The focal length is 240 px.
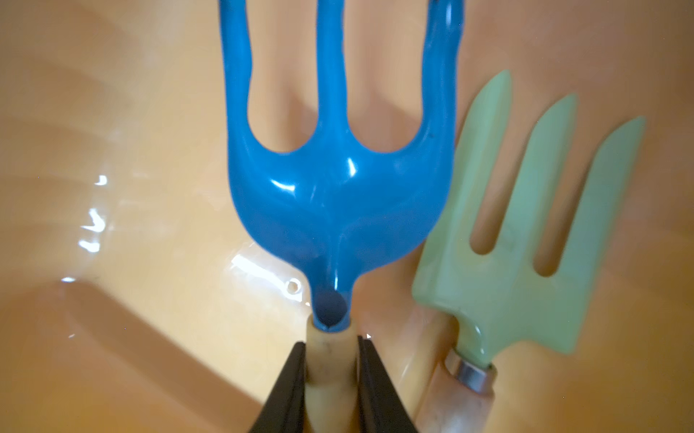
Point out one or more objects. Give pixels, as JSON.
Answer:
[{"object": "blue hand rake", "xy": [338, 209]}]

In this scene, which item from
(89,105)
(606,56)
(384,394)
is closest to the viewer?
(384,394)

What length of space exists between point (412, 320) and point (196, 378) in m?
0.118

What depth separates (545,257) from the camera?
0.102 metres

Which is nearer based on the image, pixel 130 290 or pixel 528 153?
pixel 528 153

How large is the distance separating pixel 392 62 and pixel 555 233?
0.094 m

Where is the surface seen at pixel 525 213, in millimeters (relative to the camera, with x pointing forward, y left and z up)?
(96, -75, 1)

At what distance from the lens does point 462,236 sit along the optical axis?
0.096 m

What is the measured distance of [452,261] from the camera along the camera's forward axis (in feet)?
0.315

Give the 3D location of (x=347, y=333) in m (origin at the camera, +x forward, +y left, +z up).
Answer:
(0.079, -0.004, -0.036)

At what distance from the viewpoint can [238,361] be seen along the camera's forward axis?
12.8 cm

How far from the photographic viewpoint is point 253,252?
11.7cm

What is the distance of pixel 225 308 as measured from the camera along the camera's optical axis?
123 mm

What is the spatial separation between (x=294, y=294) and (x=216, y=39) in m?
0.111

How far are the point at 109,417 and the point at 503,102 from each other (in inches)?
8.38

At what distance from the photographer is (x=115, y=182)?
0.118 metres

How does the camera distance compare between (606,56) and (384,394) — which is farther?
(606,56)

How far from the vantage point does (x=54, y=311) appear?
4.81 inches
